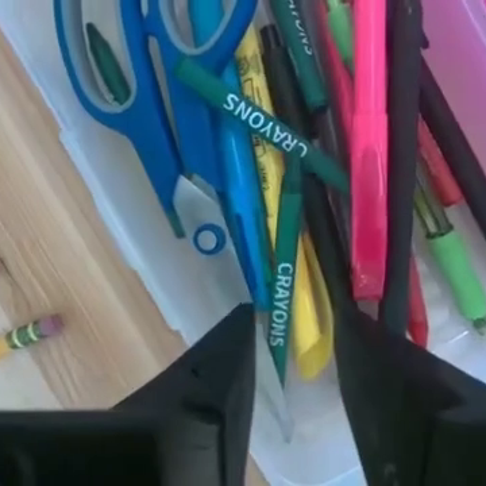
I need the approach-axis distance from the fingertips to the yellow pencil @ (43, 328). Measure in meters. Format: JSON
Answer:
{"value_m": 0.057}
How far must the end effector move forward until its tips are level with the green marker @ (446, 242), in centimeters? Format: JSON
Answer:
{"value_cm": 5.2}
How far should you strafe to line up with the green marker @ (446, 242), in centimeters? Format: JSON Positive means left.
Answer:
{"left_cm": -5.9}
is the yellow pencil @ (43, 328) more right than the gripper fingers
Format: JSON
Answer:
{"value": false}
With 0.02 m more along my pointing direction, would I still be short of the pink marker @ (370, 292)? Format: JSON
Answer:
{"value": true}
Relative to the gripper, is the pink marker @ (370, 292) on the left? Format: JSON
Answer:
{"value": false}
